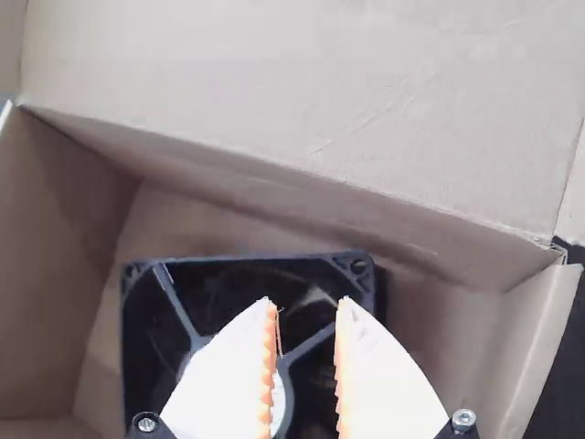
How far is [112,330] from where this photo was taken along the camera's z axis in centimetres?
21.8

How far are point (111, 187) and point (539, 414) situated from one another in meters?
0.202

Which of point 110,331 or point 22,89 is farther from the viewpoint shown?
point 110,331

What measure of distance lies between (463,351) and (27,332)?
6.87 inches

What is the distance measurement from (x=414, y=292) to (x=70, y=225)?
14.1cm

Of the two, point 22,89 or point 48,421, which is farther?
point 48,421

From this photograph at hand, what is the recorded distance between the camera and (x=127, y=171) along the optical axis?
21.0 centimetres

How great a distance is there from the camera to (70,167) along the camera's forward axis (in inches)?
7.21

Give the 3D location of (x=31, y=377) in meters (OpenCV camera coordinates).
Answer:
(-0.119, 0.065, 0.184)

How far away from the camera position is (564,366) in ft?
0.514

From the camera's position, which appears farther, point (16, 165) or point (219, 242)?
point (219, 242)

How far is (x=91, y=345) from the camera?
0.219m

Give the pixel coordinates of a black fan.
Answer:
(211, 293)

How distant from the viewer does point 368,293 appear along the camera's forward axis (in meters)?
0.155

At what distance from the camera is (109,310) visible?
0.724ft

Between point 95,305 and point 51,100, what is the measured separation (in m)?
0.115

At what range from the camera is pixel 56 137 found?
0.169 metres

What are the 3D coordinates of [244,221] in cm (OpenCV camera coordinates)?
(-2.3, -0.4, 21.0)
